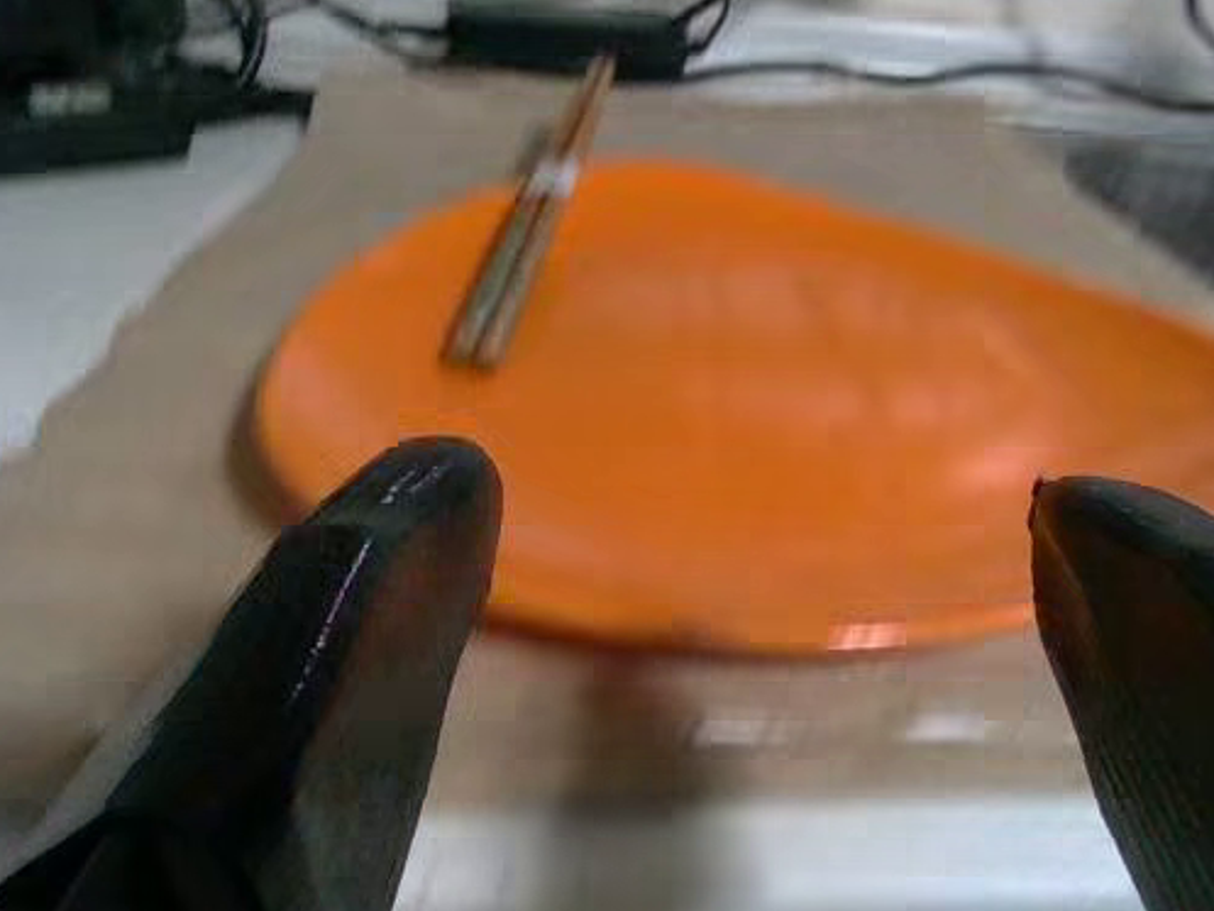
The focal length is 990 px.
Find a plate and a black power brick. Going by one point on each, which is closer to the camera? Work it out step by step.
Plate: at (773, 418), depth ≈ 23.7 cm
Black power brick: at (494, 30), depth ≈ 54.2 cm
Comparison: 23.7 < 54.2
Closer: plate
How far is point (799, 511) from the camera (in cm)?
20.2
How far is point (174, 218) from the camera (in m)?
0.342
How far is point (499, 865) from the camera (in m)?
0.138
